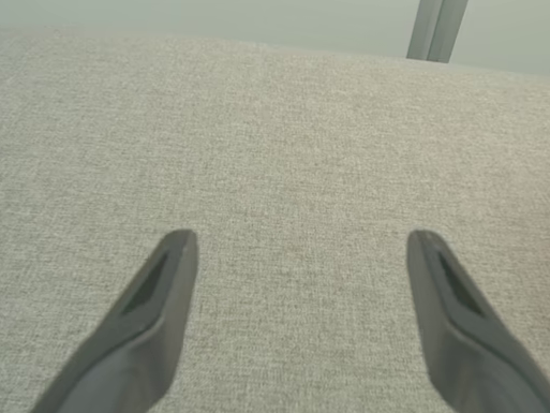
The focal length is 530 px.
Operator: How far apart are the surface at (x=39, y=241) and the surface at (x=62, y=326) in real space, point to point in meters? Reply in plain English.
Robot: A straight line from the surface at (x=39, y=241) to the surface at (x=62, y=326) would be 0.050 metres long.
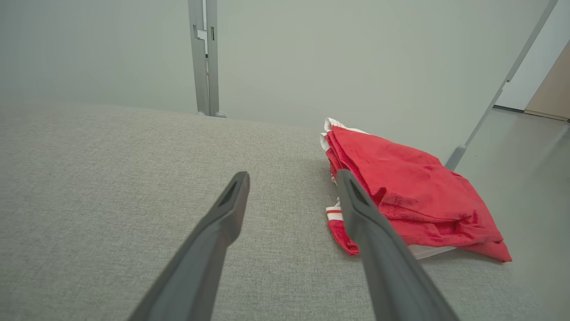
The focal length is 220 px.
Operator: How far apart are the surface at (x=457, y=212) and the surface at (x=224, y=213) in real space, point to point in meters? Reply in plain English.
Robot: A straight line from the surface at (x=457, y=212) to the surface at (x=224, y=213) would be 0.235 metres long.
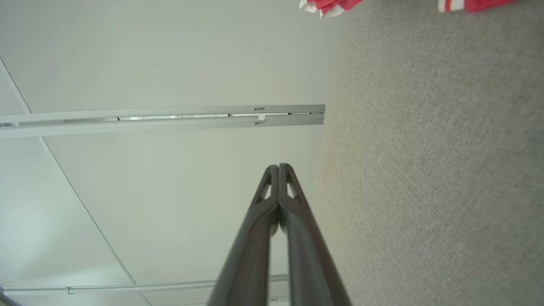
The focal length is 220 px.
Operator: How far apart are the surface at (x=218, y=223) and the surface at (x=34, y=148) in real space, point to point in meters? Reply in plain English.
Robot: A straight line from the surface at (x=218, y=223) to the surface at (x=34, y=148) would be 0.742 metres long.
